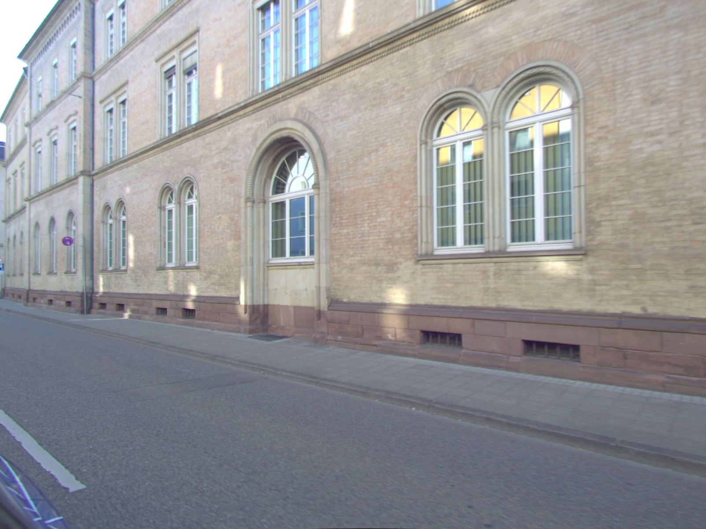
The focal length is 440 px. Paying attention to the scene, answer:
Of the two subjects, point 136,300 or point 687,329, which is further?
point 136,300

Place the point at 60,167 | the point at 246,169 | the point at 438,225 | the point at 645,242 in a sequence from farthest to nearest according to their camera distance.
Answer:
the point at 60,167
the point at 246,169
the point at 438,225
the point at 645,242

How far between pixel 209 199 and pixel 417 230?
7369 millimetres

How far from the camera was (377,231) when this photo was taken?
28.2 feet

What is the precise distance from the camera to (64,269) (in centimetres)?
2116

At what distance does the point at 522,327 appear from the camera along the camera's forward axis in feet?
21.6

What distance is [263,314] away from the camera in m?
11.5

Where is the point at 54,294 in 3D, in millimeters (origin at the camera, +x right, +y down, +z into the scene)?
(-14507, 1404, 21939)

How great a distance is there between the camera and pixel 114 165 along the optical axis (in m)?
17.8

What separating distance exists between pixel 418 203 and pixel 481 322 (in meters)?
2.36

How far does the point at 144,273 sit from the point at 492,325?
13.2m

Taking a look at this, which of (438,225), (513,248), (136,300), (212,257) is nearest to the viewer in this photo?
(513,248)

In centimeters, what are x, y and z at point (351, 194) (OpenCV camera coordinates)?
(-1, -140, 906)

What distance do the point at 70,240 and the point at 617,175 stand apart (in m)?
20.0

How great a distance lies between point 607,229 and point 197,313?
434 inches

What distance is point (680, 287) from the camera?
5277mm

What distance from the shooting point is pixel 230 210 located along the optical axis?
12.2 meters

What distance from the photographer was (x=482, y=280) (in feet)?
23.3

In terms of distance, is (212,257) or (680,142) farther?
(212,257)

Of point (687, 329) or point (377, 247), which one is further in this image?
point (377, 247)

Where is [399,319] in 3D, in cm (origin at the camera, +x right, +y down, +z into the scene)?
(88, 99, 810)

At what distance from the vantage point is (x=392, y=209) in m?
8.33

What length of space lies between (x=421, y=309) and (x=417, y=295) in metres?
0.29
